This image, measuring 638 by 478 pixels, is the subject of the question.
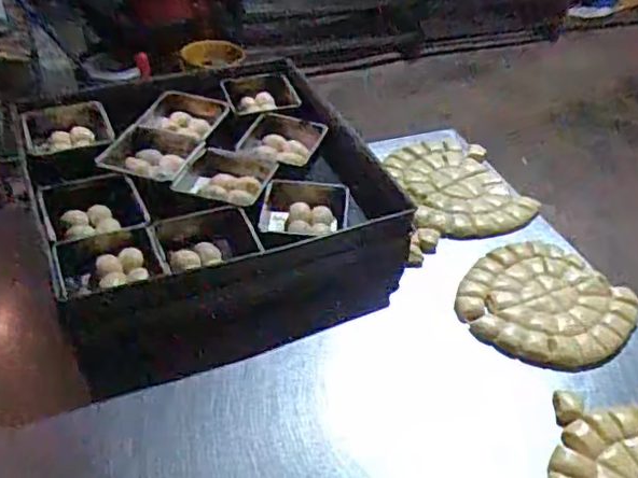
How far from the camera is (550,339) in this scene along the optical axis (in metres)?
0.78

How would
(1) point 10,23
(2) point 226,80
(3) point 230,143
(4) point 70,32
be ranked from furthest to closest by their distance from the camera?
(4) point 70,32
(1) point 10,23
(2) point 226,80
(3) point 230,143

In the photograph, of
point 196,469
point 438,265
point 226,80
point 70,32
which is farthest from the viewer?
point 70,32

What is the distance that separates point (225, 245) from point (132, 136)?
10.11 inches

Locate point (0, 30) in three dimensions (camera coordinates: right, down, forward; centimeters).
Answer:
(-81.8, -53.7, 169.0)

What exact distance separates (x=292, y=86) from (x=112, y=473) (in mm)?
644

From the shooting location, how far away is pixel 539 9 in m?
0.98

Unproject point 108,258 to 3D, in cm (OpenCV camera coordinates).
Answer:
(-25.3, 2.4, 78.5)

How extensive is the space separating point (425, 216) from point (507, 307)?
196mm

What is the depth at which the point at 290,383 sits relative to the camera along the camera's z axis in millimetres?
729

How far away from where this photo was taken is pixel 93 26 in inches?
94.54

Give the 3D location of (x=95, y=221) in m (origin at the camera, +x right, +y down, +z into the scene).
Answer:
(-0.288, -0.023, 0.840)

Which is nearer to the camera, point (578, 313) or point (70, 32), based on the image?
point (578, 313)

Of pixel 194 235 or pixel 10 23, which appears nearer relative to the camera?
pixel 194 235

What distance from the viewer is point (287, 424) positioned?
0.69 meters

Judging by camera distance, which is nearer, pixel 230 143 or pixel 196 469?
pixel 196 469

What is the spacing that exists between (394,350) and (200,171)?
0.38 m

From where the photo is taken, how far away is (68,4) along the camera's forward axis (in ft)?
8.21

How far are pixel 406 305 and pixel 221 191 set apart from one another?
0.30 metres

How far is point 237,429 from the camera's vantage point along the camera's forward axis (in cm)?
68.8

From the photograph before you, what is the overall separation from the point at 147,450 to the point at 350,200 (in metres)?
0.43

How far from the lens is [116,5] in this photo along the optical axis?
2293 mm

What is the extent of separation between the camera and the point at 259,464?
0.66 m
